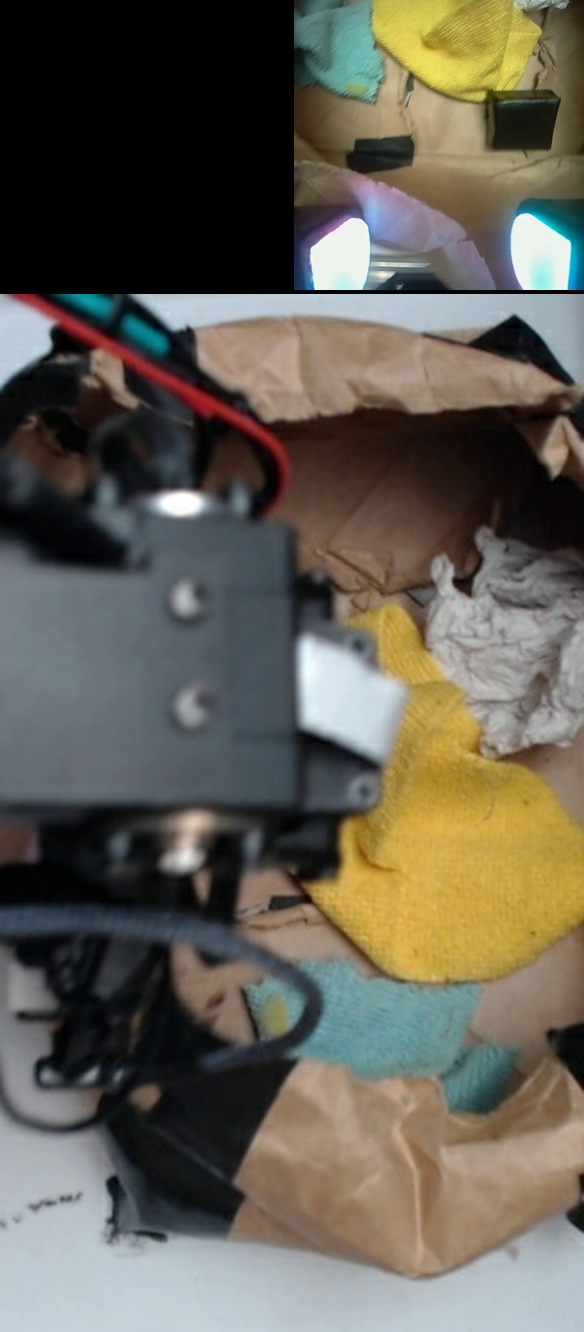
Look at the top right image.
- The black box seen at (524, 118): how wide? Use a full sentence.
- To grasp the black box seen at (524, 118), the gripper must open about 1.9 inches.
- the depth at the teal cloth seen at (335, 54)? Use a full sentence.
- The depth of the teal cloth seen at (335, 54) is 5.3 inches.
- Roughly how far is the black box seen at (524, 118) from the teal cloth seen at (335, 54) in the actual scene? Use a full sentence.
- A straight line from the black box seen at (524, 118) to the teal cloth seen at (335, 54) would be 5.5 inches long.
